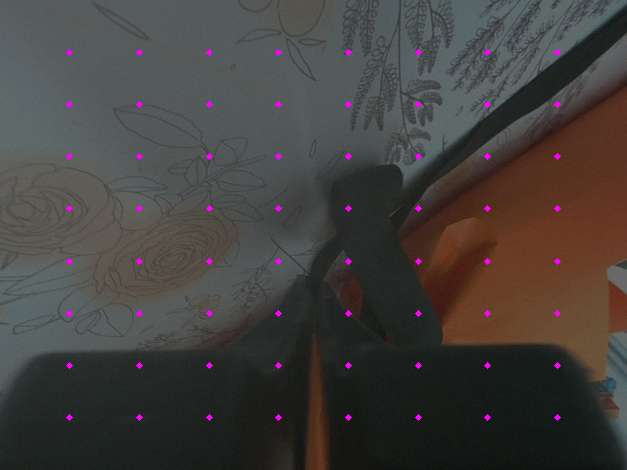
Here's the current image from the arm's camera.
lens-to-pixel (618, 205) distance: 0.185 m
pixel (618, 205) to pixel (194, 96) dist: 0.205 m
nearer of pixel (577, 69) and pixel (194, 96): pixel (194, 96)
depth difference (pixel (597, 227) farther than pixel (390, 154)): 0.045 m
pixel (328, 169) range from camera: 0.126 m
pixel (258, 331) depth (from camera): 0.092 m
